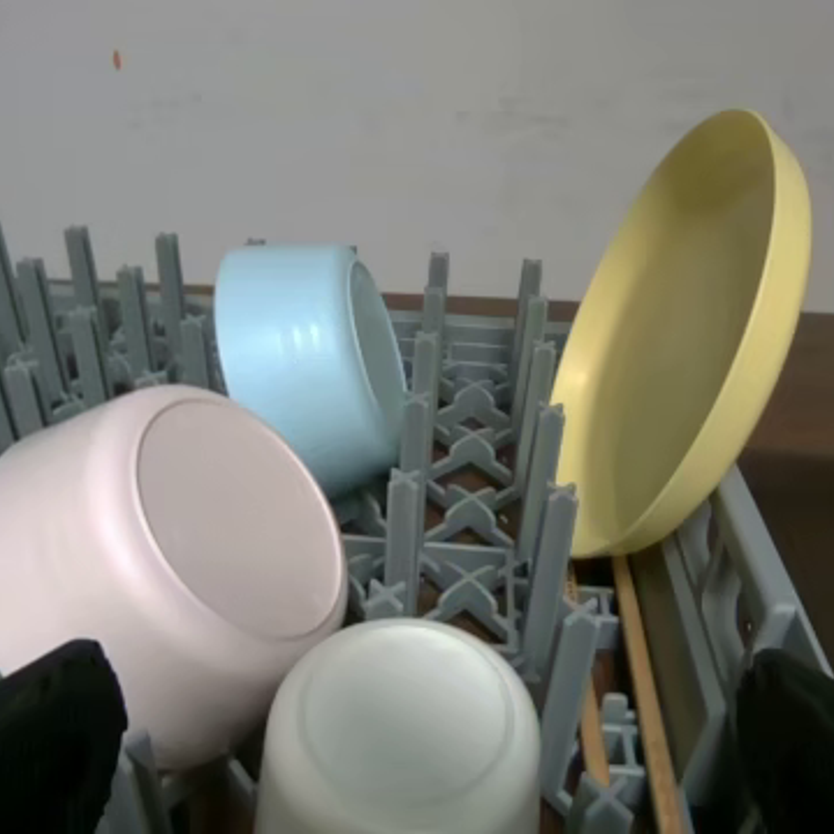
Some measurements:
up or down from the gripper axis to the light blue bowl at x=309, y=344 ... down
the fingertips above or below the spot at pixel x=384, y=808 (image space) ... above
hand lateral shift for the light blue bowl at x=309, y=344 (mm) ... 45 left
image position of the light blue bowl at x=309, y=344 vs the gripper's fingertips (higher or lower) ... higher
